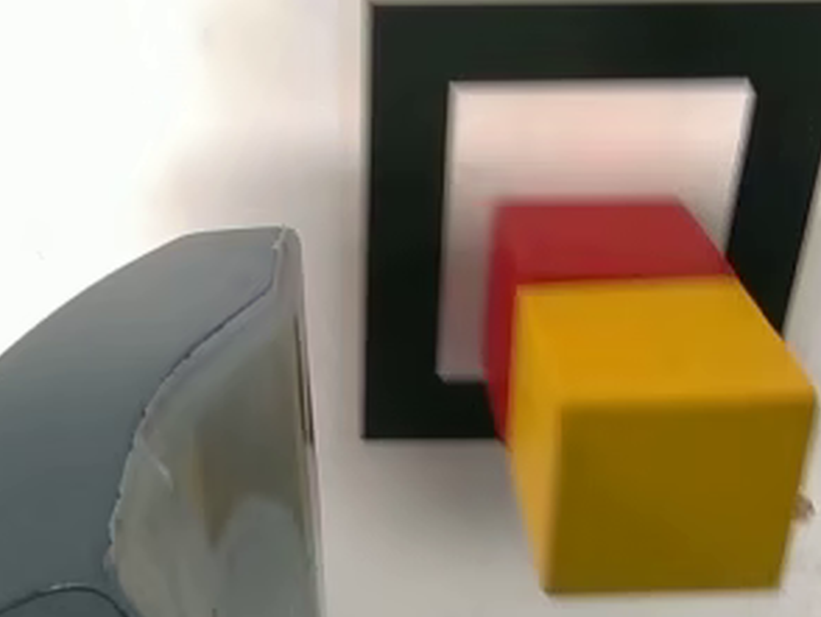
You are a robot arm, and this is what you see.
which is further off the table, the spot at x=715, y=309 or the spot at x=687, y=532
spot at x=687, y=532

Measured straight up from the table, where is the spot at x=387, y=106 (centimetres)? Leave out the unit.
0.0

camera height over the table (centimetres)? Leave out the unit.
22.2

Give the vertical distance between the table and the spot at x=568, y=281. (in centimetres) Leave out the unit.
3.9

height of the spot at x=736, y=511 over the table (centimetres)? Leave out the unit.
8.1

